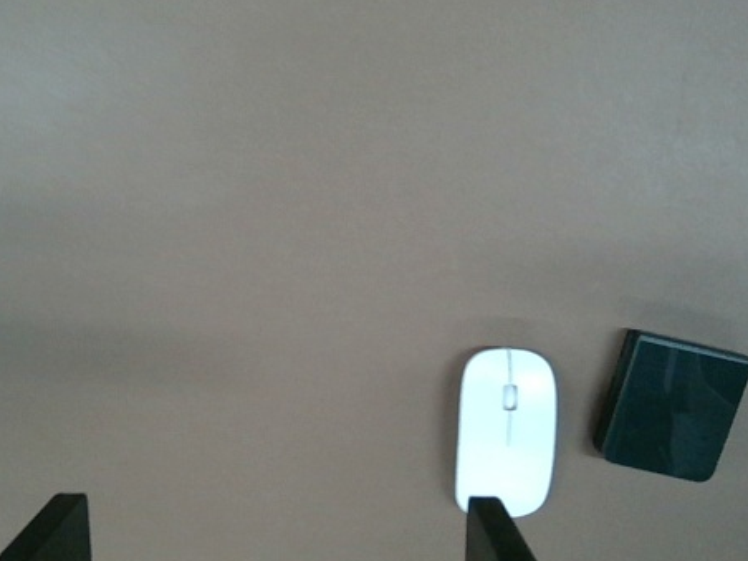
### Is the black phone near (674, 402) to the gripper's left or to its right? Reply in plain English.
Confirmed: right.

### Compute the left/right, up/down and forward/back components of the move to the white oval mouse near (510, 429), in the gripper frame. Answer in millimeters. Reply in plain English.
You'd move 124 millimeters to the right, 41 millimeters down and 214 millimeters forward.

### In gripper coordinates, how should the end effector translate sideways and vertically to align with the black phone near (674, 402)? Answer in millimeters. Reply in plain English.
To line the gripper up with the black phone near (674, 402) in its own frame, it should move 227 millimeters to the right and 27 millimeters down.

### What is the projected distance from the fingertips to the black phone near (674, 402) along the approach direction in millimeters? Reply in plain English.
Around 224 millimeters forward.

